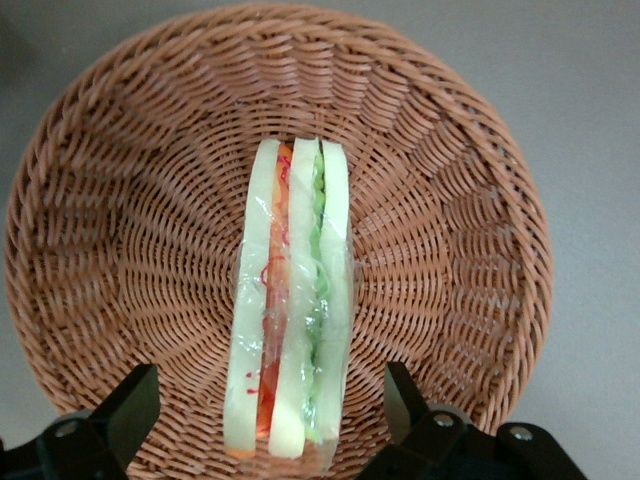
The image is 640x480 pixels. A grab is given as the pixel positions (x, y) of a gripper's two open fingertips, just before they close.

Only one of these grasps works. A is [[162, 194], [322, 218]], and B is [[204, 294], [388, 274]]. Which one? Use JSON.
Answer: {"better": "B", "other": "finger_hits_object"}

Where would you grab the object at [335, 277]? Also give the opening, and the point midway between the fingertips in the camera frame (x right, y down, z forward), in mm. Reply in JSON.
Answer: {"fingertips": [[219, 293], [374, 303]], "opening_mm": 71, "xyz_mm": [-12, 25, 178]}

